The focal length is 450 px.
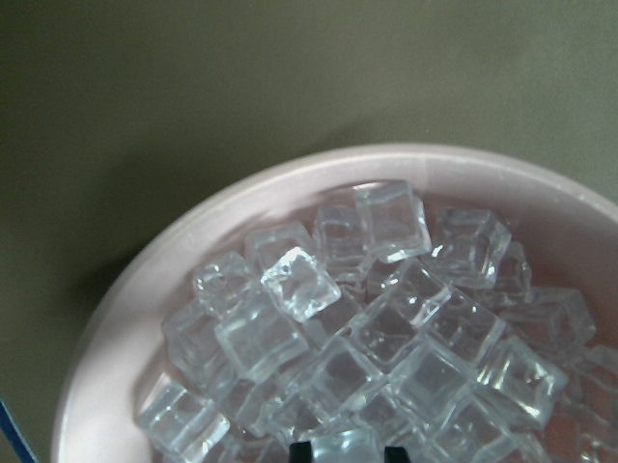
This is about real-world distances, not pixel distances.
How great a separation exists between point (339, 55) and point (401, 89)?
0.032 m

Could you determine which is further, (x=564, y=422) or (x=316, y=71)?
(x=316, y=71)

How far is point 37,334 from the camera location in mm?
229

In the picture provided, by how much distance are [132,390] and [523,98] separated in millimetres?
205

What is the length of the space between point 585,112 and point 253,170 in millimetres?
155

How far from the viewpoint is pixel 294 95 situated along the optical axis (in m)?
0.208

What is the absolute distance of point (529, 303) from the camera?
0.167m

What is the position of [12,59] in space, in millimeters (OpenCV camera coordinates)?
(-143, -82, 212)

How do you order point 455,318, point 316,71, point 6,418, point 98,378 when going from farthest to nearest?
1. point 6,418
2. point 316,71
3. point 455,318
4. point 98,378

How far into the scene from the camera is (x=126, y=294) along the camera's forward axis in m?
0.125

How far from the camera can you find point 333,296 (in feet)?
0.520

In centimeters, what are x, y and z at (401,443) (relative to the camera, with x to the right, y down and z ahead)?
(3.3, 7.7, 16.1)

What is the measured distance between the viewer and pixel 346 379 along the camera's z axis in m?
0.162

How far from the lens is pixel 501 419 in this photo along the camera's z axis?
160mm

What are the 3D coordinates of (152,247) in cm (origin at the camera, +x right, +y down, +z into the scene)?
(-4.2, 0.5, 11.8)

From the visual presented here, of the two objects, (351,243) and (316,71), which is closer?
(351,243)

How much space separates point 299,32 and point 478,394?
169mm

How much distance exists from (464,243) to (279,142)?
0.322 ft

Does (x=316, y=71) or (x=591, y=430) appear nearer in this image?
(x=591, y=430)

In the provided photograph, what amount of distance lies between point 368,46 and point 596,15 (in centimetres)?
10.2

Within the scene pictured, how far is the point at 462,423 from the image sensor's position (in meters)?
0.160

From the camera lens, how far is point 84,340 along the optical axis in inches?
4.81

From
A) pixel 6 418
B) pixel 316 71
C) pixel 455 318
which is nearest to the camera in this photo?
pixel 455 318
